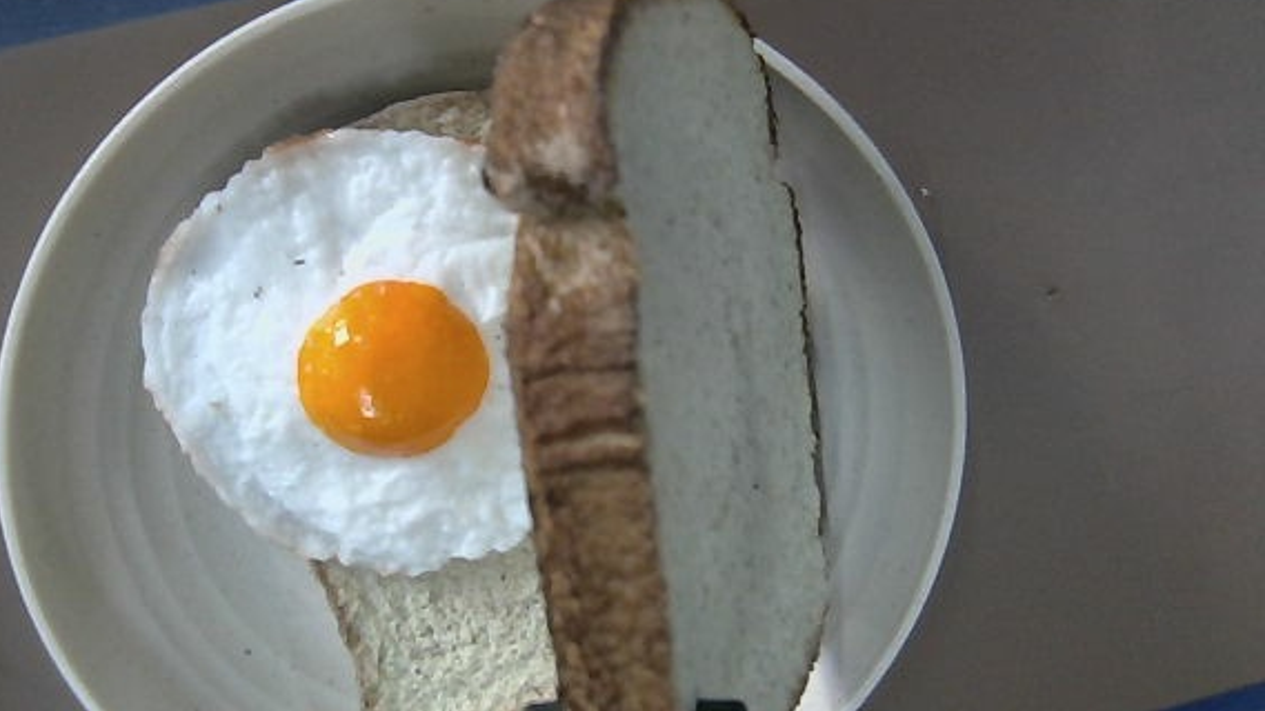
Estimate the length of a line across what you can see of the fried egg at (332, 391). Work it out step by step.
Actual size ~ 8.7 cm
Opposite edges: (321, 133), (340, 561)
Size in the image = sqrt((340 - 321)**2 + (561 - 133)**2) = 428 px
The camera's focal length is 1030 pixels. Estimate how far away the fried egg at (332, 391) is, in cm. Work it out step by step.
Distance from the camera = focal length * actual size / size in the image = 1030 * 8.7 / 428 = 20.9 cm
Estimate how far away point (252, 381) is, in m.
0.200
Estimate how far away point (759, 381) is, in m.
0.185
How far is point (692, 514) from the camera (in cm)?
14.7
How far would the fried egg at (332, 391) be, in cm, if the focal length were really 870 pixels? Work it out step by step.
Distance from the camera = focal length * actual size / size in the image = 870 * 8.7 / 428 = 17.7 cm
